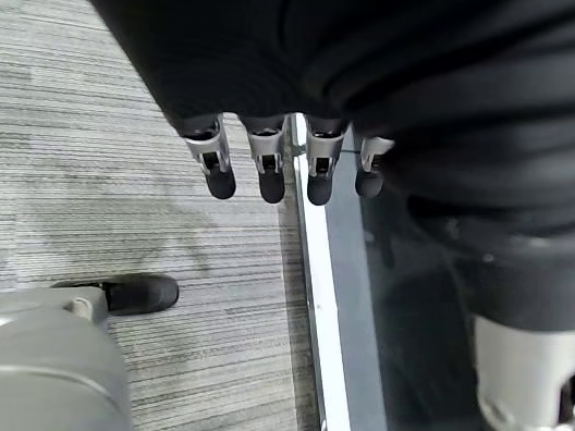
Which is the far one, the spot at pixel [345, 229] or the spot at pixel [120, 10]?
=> The spot at pixel [345, 229].
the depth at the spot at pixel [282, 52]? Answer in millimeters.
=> 65 mm.
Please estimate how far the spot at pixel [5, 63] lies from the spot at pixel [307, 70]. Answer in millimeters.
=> 713 mm.
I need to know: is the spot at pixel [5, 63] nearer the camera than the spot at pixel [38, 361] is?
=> No.
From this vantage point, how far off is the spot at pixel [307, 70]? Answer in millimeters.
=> 65 mm.
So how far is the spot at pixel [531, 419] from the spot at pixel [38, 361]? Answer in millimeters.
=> 249 mm.
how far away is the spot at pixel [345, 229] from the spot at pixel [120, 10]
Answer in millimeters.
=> 497 mm.
